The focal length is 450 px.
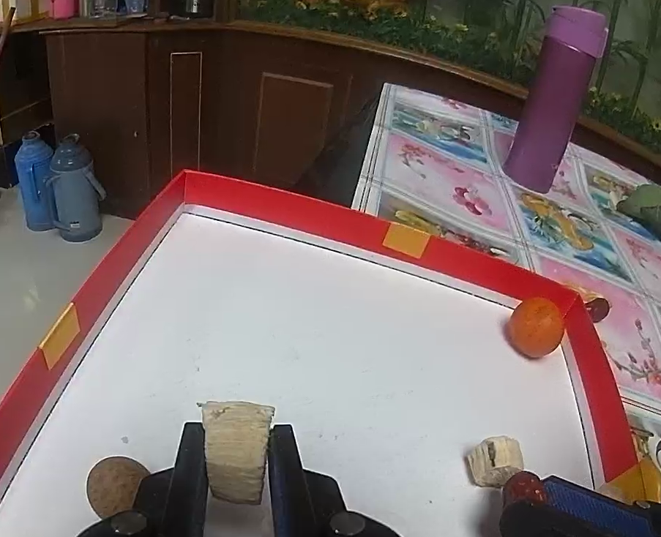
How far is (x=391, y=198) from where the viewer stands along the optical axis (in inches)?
14.05

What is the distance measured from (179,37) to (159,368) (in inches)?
53.48

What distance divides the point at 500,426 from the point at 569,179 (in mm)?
483

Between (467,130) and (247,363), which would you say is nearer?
(247,363)

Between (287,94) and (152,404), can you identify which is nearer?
(152,404)

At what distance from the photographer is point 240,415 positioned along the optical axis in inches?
4.40

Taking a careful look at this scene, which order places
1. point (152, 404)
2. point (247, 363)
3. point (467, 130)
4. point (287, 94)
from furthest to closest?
point (287, 94) > point (467, 130) > point (247, 363) > point (152, 404)

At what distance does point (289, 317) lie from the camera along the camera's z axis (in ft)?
0.707

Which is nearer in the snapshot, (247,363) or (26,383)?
(26,383)

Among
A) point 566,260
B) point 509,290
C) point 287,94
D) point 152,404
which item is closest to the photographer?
point 152,404

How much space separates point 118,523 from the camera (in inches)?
2.70

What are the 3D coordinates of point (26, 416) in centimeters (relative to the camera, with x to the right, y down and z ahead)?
(-10.4, 5.0, 12.4)

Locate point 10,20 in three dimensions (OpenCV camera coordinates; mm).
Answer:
(-1076, -959, 1151)

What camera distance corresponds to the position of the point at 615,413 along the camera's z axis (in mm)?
198

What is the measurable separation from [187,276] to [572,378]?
0.763ft

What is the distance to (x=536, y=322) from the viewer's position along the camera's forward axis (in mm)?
234

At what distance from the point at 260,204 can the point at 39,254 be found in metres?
1.450

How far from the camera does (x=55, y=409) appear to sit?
143 millimetres

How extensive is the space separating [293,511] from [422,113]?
594 millimetres

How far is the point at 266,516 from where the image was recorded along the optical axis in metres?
0.136

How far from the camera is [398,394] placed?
0.645 feet

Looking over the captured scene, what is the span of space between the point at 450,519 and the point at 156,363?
0.449 ft

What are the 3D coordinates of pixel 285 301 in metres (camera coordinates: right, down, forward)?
(-0.023, 0.017, 0.224)
